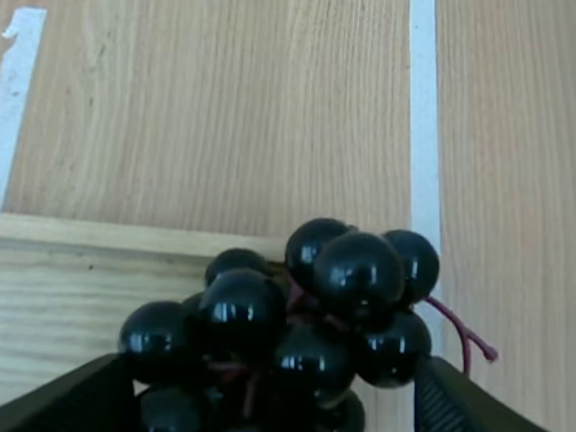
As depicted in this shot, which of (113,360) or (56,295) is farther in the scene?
(56,295)

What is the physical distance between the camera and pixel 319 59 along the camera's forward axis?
0.694ft

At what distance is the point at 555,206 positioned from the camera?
0.650ft

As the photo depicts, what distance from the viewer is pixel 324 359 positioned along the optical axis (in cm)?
10.7

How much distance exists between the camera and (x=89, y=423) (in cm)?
9.8

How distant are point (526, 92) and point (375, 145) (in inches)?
2.92

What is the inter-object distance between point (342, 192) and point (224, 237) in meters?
0.054

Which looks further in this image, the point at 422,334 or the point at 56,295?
the point at 56,295

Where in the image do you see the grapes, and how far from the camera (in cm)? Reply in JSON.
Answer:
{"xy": [288, 346], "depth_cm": 10.9}

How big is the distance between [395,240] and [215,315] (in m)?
0.049

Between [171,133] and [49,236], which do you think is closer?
[49,236]

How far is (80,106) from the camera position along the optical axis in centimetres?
20.1

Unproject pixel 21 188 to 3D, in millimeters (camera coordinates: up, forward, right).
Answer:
(10, 190, -96)

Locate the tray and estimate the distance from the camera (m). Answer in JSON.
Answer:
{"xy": [4, 302], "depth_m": 0.170}

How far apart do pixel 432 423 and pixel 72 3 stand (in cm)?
20.8

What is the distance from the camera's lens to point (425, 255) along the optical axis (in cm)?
12.4

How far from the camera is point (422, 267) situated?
0.123m

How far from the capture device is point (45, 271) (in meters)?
0.173

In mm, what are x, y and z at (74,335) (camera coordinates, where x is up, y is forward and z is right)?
(-40, 168, -70)
